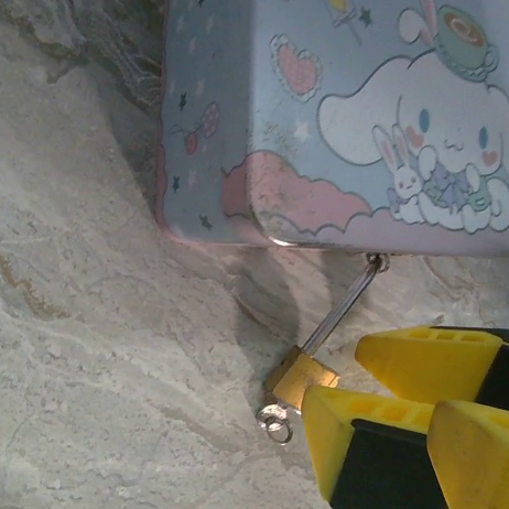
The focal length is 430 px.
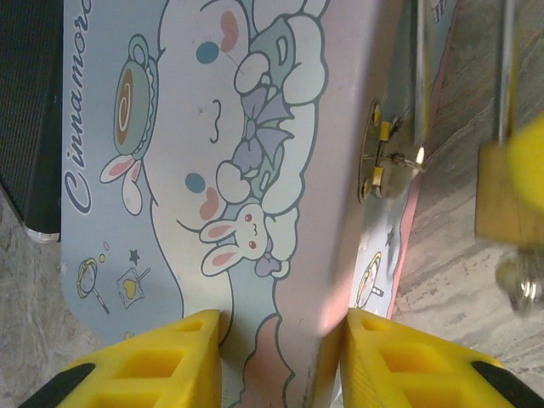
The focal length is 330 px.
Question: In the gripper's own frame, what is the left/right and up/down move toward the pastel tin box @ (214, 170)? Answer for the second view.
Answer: Shift 0.017m left and 0.040m up.

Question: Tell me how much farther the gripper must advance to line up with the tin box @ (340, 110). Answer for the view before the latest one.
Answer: Around 0.071m to go.

